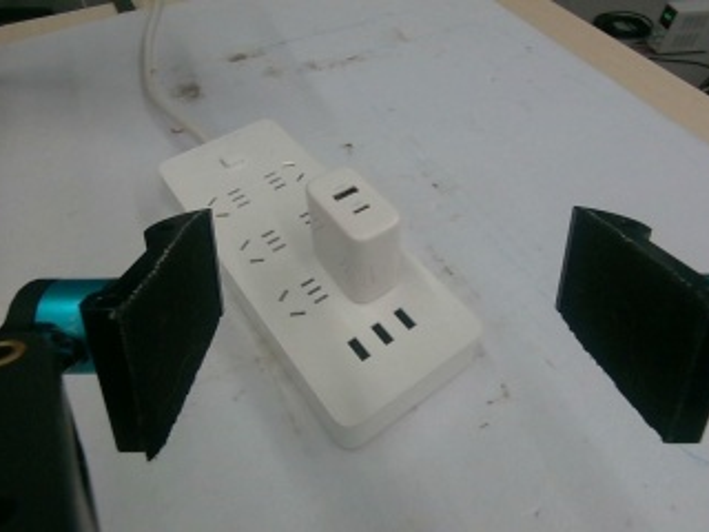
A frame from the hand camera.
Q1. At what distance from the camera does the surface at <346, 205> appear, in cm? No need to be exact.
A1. It's about 22 cm away.

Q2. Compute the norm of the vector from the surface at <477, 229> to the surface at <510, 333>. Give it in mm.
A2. That's roughly 77 mm.

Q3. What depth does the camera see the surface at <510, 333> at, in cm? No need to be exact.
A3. Roughly 26 cm.

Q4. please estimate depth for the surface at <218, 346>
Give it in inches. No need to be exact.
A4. About 10 in from the camera.

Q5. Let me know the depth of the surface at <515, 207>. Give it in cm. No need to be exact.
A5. Roughly 32 cm from the viewpoint.

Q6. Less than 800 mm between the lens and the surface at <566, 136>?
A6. yes

